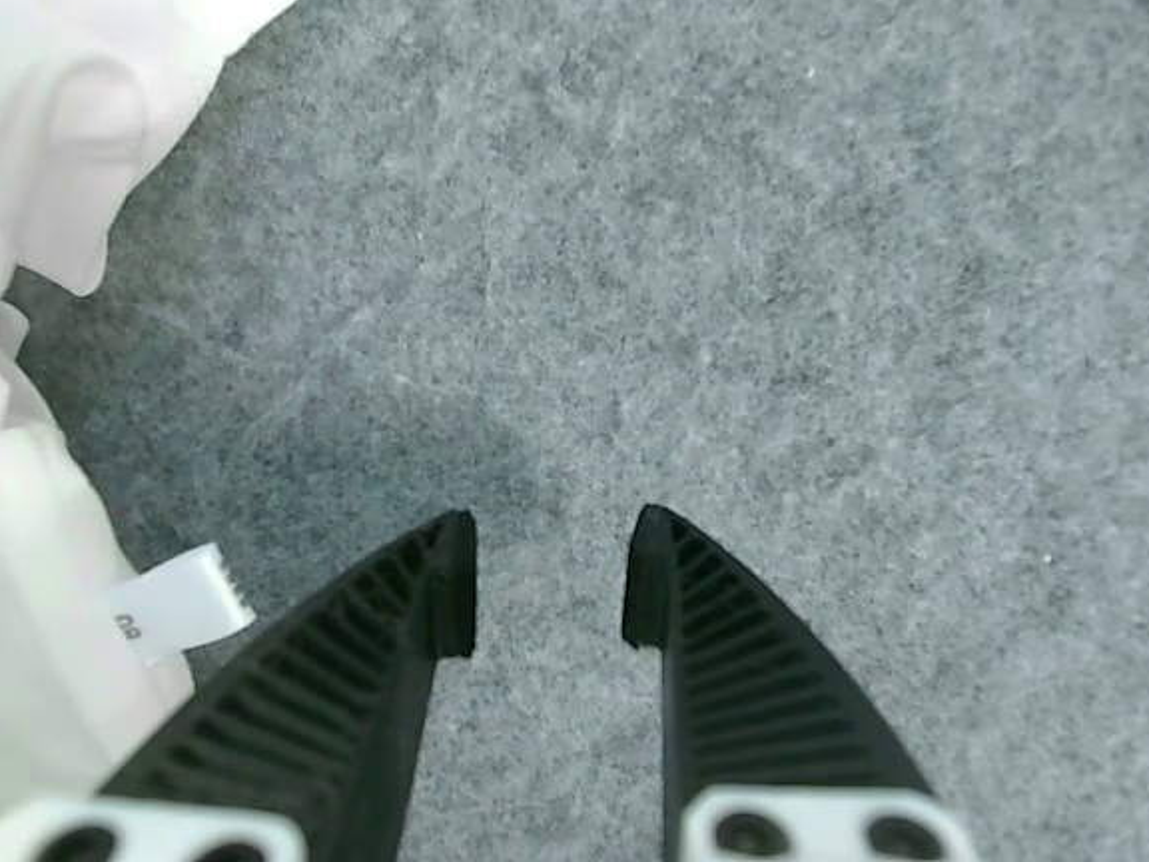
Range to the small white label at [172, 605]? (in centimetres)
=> Roughly 13 centimetres
